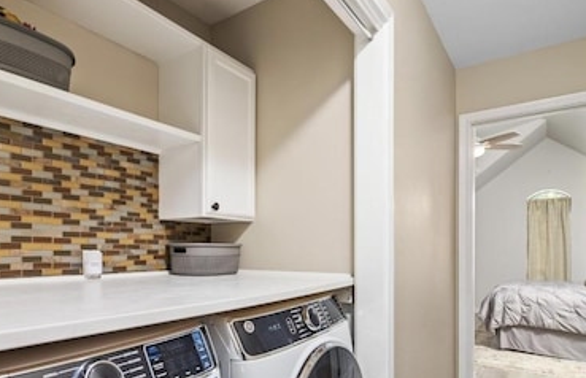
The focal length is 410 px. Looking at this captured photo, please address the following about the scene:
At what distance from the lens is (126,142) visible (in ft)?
5.40

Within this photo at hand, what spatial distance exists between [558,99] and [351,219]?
1.89 meters

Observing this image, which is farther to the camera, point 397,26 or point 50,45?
point 397,26

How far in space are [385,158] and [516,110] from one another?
174 cm

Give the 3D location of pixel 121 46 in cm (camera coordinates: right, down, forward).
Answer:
(-74, -59, 172)

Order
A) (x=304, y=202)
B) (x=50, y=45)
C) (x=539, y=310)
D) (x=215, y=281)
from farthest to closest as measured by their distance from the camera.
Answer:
1. (x=539, y=310)
2. (x=304, y=202)
3. (x=215, y=281)
4. (x=50, y=45)

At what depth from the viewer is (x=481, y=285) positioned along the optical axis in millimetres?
7491

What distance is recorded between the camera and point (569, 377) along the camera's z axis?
374cm

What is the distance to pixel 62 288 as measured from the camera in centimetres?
113

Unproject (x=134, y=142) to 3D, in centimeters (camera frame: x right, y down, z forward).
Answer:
(-68, -19, 167)

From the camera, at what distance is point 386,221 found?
1597 millimetres

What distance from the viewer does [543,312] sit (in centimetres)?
450

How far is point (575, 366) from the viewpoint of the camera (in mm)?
4094

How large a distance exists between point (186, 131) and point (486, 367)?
370 centimetres

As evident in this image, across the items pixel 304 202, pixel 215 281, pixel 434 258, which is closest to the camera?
pixel 215 281

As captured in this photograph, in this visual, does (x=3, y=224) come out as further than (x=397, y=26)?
No

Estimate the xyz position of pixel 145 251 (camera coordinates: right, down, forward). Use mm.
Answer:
(-675, 287, 1735)

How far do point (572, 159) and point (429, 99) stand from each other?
19.7ft

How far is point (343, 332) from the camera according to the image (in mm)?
1407

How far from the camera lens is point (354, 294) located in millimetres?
1623

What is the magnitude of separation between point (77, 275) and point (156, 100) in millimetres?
867

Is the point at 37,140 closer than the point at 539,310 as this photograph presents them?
Yes

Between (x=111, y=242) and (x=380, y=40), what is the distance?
4.33 feet
